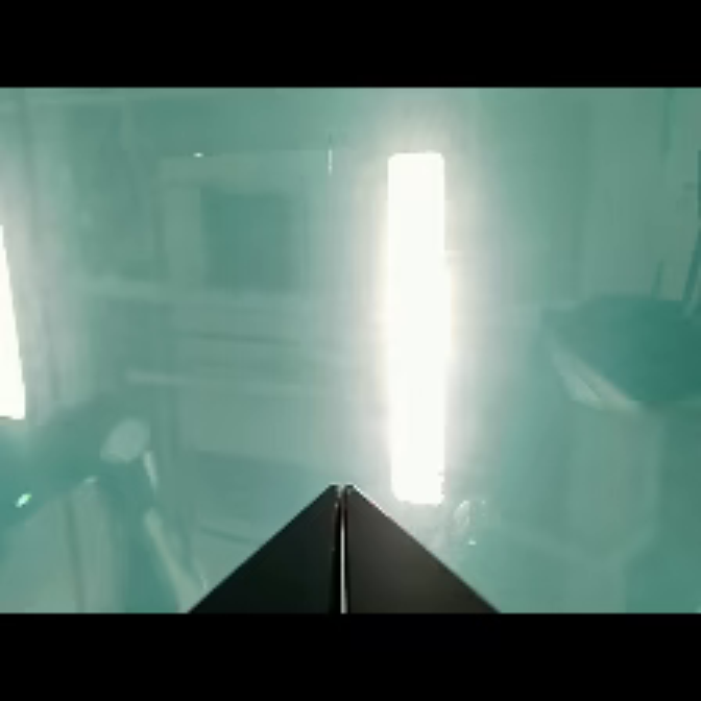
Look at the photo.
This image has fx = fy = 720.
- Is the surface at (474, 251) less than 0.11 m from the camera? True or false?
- false
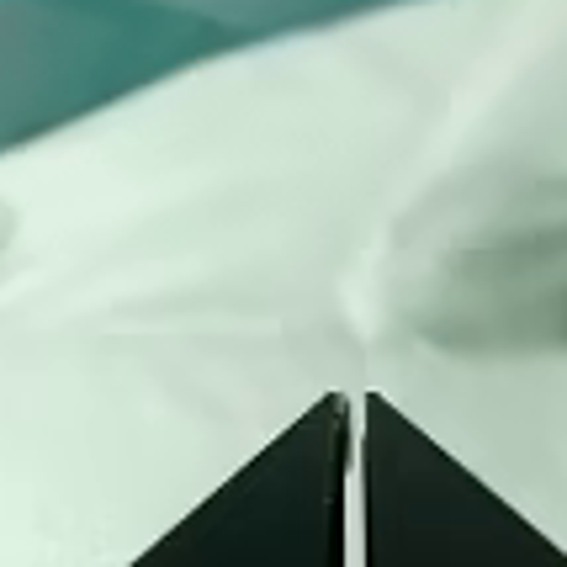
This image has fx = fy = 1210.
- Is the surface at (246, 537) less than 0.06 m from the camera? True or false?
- false
